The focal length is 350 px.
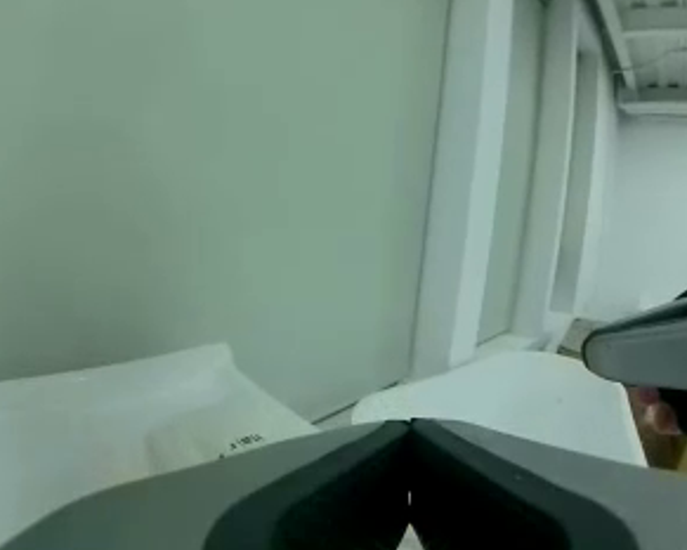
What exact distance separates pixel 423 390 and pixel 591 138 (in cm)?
243.8

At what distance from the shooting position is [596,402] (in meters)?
1.230

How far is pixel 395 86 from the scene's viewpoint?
102.9 cm

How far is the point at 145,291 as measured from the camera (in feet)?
2.250

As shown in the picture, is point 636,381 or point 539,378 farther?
point 539,378

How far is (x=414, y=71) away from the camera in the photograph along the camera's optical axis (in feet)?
3.520

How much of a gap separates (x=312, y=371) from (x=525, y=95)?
5.884ft

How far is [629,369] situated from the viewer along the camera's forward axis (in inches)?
5.84

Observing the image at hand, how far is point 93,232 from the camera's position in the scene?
601mm

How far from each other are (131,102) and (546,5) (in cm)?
242.4

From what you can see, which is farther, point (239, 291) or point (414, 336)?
point (414, 336)

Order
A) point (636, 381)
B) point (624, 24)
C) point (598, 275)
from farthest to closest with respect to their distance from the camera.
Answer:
point (598, 275) → point (624, 24) → point (636, 381)

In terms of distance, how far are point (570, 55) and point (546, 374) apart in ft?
6.103

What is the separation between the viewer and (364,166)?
1.015 meters

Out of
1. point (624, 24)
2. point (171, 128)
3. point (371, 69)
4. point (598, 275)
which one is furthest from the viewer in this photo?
point (598, 275)

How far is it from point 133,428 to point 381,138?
3.096 ft

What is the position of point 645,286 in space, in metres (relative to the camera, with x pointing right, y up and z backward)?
(3.155, -0.196, -2.961)

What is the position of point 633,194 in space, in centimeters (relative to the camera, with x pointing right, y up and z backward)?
(307.0, 81.9, -296.7)

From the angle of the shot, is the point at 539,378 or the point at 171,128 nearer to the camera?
the point at 171,128

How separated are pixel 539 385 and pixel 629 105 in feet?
10.907

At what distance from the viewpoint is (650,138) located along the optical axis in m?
2.773

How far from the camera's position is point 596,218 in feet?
8.384

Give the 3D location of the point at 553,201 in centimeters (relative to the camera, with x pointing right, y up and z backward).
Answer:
(121.4, 41.7, -181.5)
